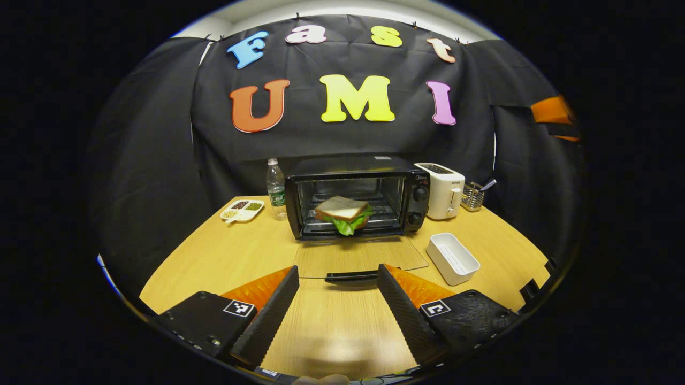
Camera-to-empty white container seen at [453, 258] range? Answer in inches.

The depth is 11.7 in.

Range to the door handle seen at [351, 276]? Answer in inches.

10.2 in, roughly.

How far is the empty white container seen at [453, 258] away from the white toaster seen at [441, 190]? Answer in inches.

The distance is about 8.6 in.

